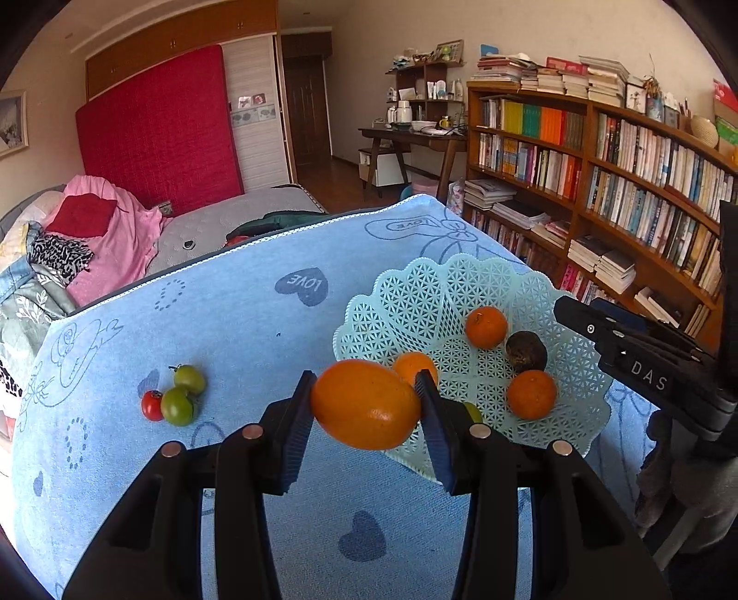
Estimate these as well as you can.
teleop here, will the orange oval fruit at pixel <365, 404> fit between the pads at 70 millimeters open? Yes.
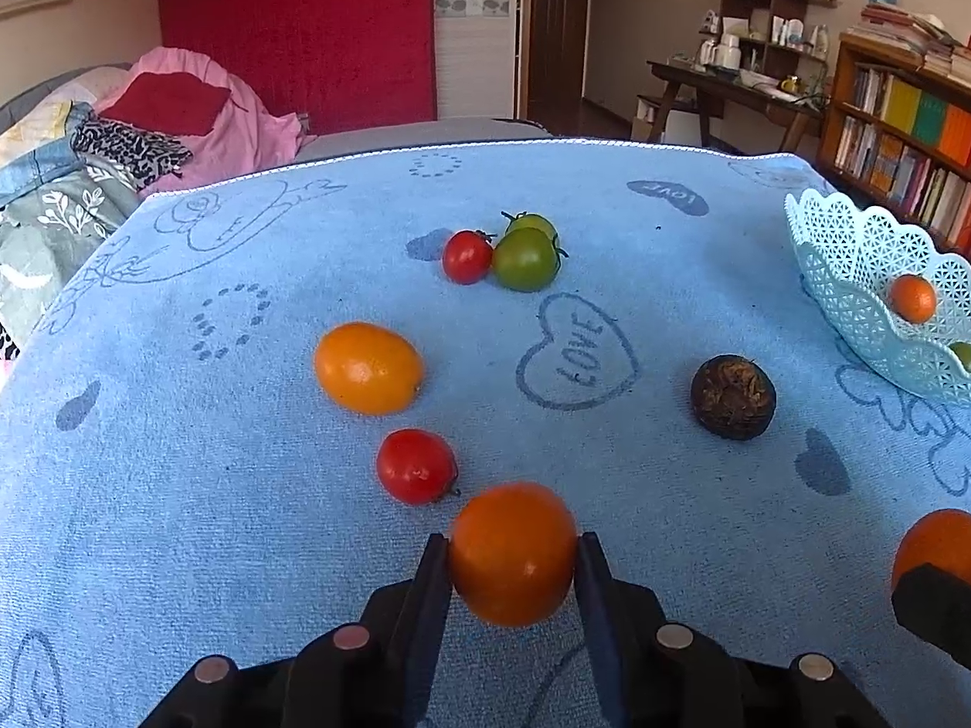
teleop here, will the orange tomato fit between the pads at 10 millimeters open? No.
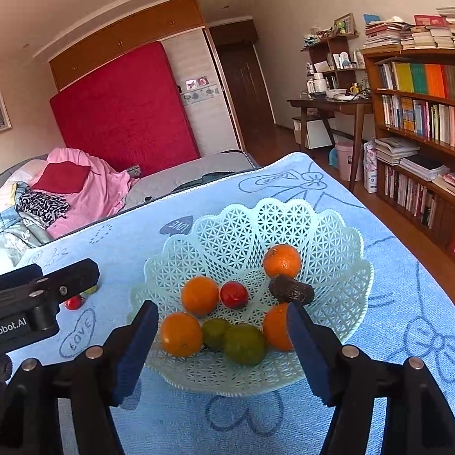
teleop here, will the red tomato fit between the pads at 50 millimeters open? Yes.
